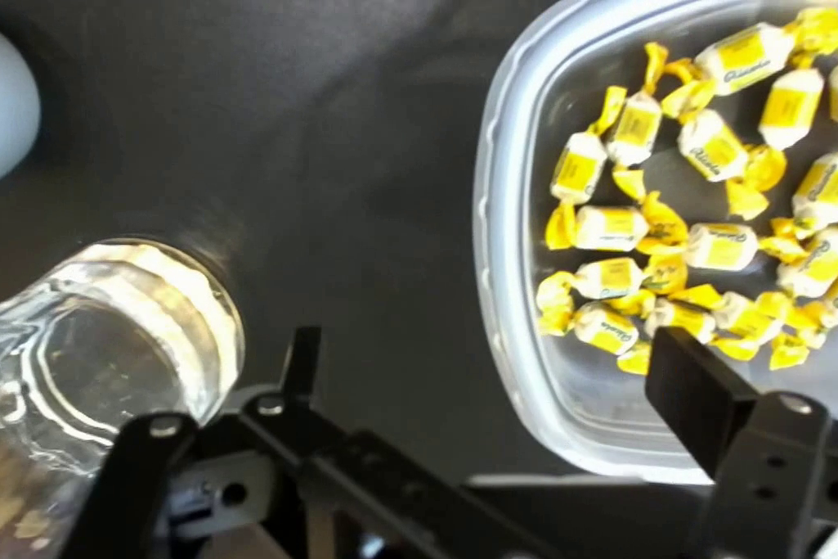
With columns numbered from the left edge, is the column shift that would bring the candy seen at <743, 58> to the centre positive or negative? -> Negative
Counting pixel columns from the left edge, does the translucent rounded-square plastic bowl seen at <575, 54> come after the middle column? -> Yes
